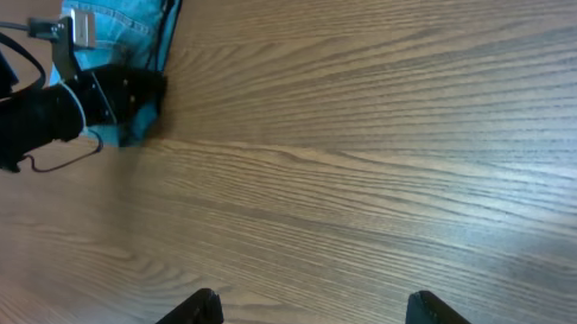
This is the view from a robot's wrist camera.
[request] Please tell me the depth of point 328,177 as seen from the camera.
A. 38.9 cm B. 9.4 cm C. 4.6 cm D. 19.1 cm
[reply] A. 38.9 cm
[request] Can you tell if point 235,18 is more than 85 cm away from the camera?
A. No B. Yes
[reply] A. No
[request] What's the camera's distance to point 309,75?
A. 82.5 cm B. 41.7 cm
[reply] B. 41.7 cm
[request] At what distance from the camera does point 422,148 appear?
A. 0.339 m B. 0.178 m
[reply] A. 0.339 m
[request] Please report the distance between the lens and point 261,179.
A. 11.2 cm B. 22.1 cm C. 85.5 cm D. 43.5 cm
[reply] D. 43.5 cm
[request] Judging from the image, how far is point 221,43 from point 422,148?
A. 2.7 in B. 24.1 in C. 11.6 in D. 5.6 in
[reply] C. 11.6 in
